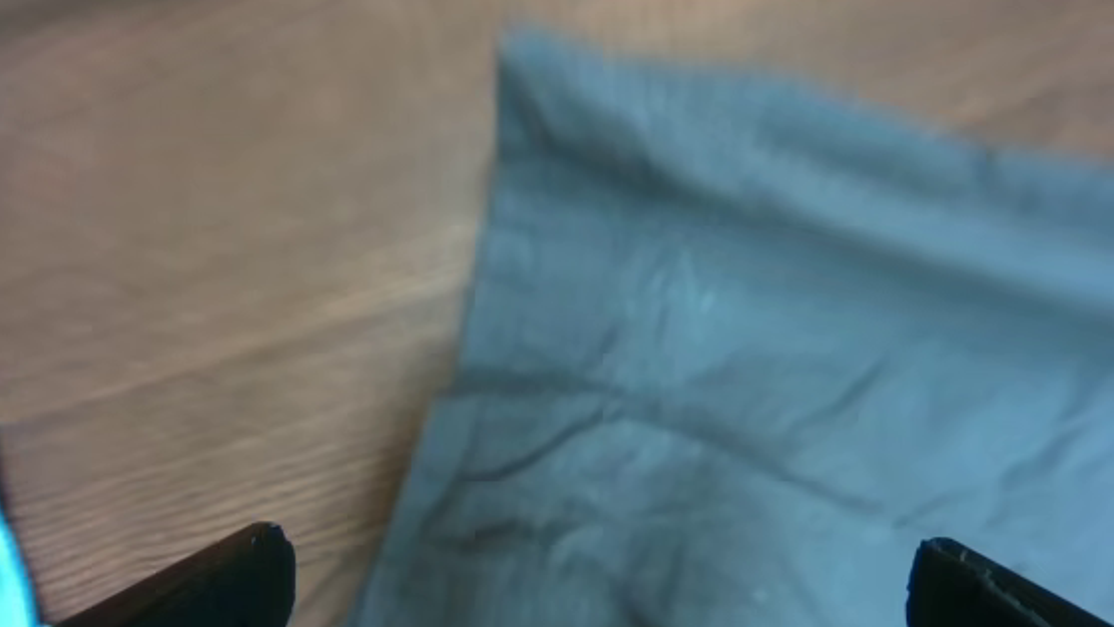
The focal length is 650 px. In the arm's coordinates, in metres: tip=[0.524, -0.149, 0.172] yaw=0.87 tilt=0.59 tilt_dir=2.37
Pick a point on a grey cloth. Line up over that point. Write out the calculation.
Grey cloth: pixel (853, 336)
Where the gripper would land: (582, 468)
Error right in the image ≈ 0.116 m
Error up in the image ≈ 0.057 m
Image right, in the arm's axes = (cos(yaw), sin(yaw)) = (cos(0.87), sin(0.87)) = (0.645, 0.764)
Image up, in the arm's axes = (-sin(yaw), cos(yaw)) = (-0.764, 0.645)
Move = error right * image right + error up * image up = 0.116 * (0.645, 0.764) + 0.057 * (-0.764, 0.645) = (0.031, 0.125) m
New position = tip + move = (0.524, -0.149) + (0.031, 0.125) = (0.555, -0.024) m
Length of the move = sqrt(0.031^2 + 0.125^2) = 0.129 m
Already lined up (within 0.02 m)? 0.129 >= 0.02, so no
